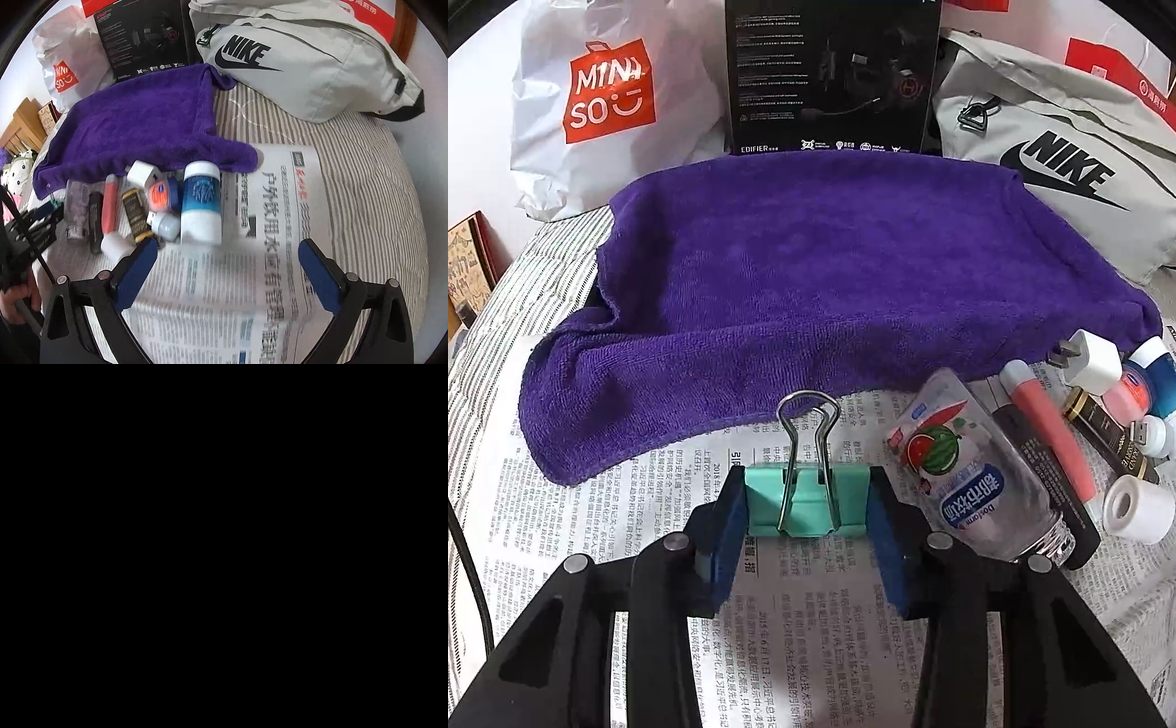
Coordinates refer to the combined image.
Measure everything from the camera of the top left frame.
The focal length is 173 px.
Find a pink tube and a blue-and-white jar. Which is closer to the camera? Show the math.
Pink tube: pixel (109, 204), depth ≈ 16.9 cm
Blue-and-white jar: pixel (202, 204), depth ≈ 14.4 cm
Comparison: 14.4 < 16.9
Answer: blue-and-white jar
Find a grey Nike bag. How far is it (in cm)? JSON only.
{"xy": [302, 58], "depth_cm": 15.3}
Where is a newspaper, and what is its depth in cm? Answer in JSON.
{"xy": [252, 280], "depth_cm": 14.2}
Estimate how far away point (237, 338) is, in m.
0.114
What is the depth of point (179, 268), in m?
0.149
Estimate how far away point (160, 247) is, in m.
0.160
